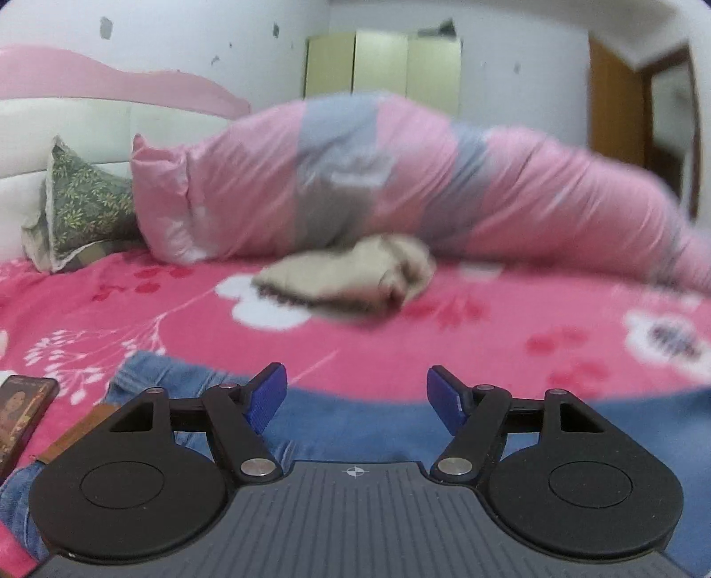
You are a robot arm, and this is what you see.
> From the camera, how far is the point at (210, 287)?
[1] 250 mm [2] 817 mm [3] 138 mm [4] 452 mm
4
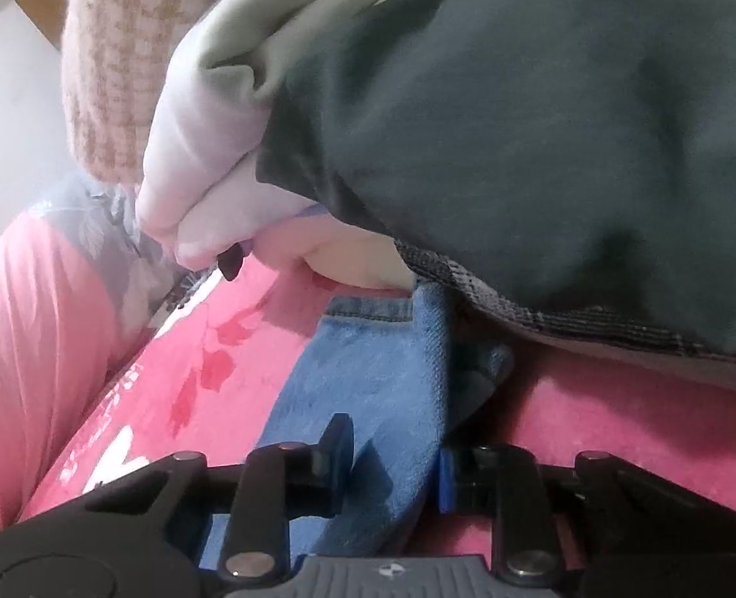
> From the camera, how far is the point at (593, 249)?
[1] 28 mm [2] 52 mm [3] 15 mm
2
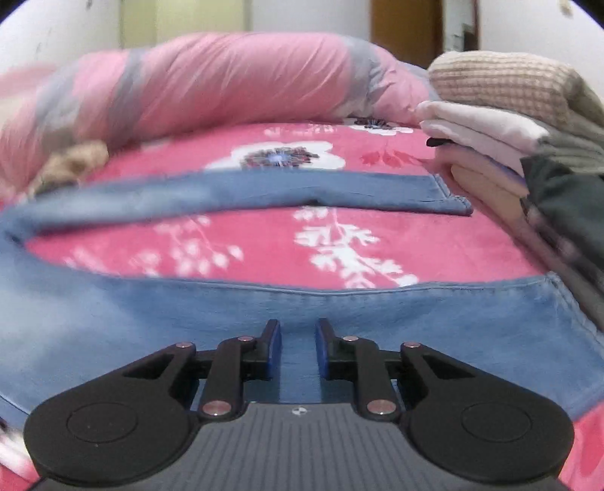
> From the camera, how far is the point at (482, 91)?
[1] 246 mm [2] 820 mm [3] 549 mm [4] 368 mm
1
